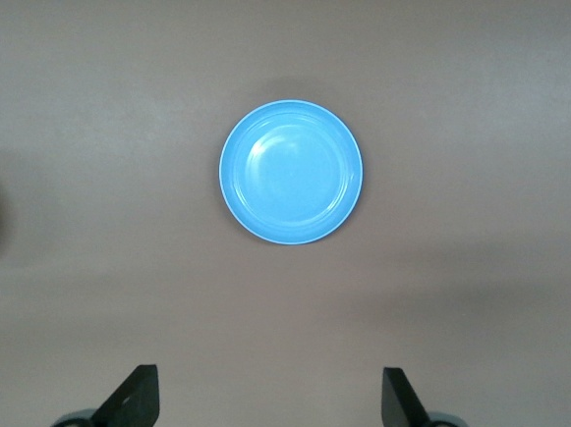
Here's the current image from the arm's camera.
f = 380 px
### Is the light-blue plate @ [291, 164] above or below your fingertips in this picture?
The light-blue plate @ [291, 164] appears above the fingertips in the picture.

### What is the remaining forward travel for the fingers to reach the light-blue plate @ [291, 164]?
38.7 cm or so.

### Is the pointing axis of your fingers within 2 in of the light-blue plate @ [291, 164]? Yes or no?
No.

